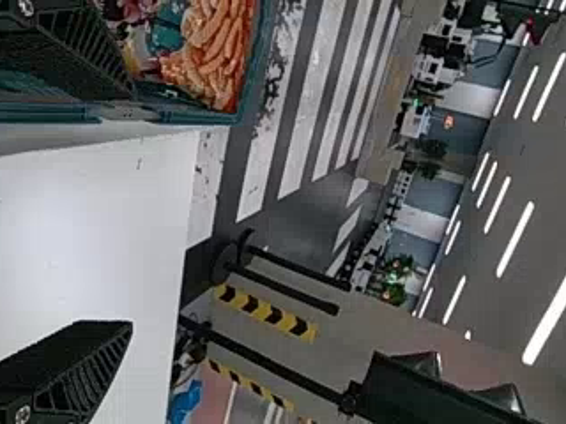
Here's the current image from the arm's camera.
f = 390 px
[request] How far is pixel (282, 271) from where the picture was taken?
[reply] 338.1 centimetres.
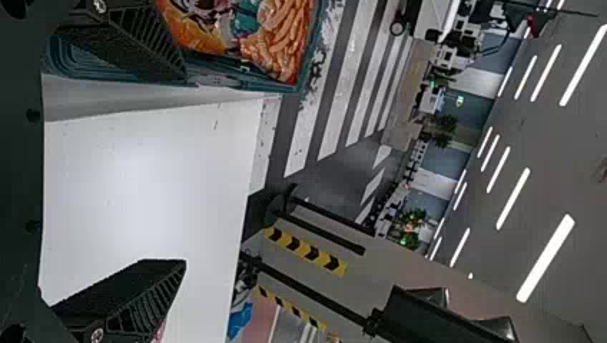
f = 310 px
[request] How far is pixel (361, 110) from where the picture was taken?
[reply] 427.7 centimetres.
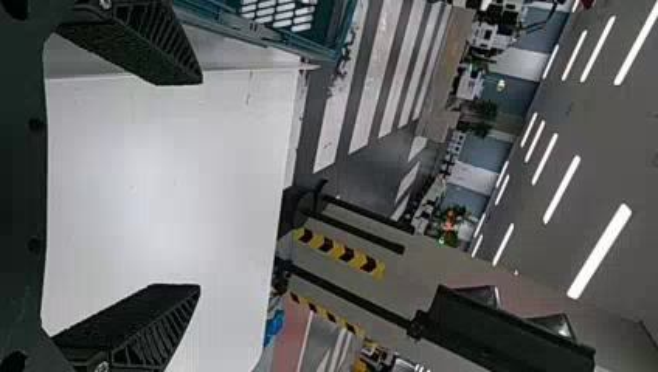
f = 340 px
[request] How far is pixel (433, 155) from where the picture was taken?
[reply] 1127.1 centimetres.
